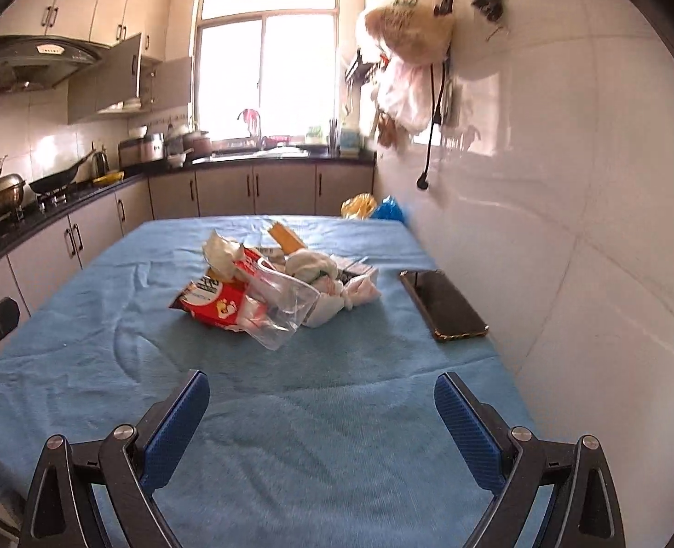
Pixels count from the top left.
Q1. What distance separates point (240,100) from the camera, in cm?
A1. ~178.9 centimeters

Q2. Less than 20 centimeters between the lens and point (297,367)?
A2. no

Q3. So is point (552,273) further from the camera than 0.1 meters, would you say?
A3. yes

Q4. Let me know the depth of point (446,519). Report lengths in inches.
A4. ~5.2 inches

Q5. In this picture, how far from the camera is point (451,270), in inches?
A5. ~25.8 inches

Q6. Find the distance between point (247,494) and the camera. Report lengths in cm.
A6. ~14.7 centimeters

